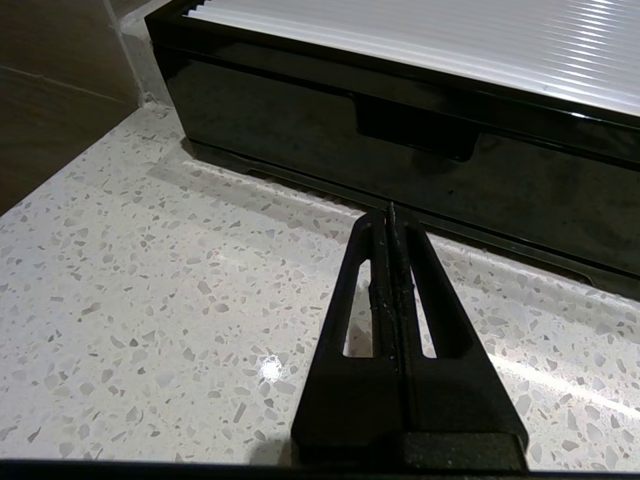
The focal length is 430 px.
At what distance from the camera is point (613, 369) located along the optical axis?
138 mm

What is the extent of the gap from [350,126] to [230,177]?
0.07m

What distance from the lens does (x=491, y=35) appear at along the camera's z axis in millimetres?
147

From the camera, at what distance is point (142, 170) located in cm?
21.1

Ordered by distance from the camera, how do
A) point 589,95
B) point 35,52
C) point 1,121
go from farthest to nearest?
point 1,121 → point 35,52 → point 589,95

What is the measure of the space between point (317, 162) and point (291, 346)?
0.242ft

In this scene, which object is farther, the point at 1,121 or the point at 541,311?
the point at 1,121

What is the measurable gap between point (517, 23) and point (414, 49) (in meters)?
0.04

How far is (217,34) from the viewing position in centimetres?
15.3

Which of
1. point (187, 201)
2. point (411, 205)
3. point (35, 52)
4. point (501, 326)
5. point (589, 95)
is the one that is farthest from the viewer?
point (35, 52)

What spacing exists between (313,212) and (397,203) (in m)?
0.04

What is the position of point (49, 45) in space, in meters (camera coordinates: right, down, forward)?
(-0.147, -0.106, 0.246)

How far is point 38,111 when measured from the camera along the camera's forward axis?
0.31 metres

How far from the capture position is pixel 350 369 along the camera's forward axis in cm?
7.8

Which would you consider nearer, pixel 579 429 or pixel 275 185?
pixel 579 429

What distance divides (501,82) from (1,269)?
197 mm

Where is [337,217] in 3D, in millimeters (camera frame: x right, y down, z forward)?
(8, -10, 186)

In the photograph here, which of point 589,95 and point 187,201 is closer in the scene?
point 589,95

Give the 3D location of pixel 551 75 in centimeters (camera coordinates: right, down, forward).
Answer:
(7.3, -5.2, 13.0)

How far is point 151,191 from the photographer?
202 millimetres

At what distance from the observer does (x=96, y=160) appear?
0.22m

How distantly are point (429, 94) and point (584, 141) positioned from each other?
0.05 metres

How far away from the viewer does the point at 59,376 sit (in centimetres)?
14.8
